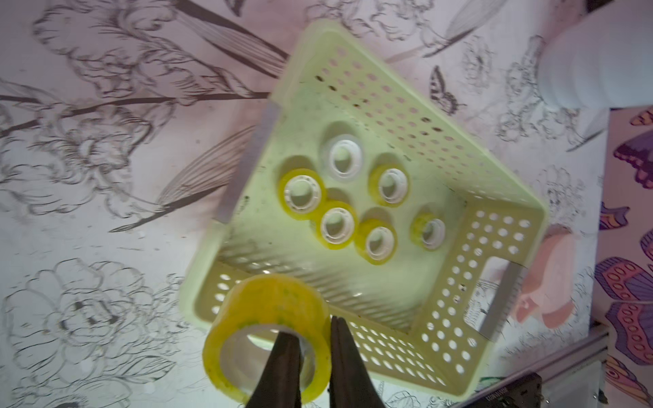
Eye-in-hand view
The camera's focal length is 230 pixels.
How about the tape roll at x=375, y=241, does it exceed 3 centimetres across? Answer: Yes.
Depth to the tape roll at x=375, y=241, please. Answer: 0.274 metres.
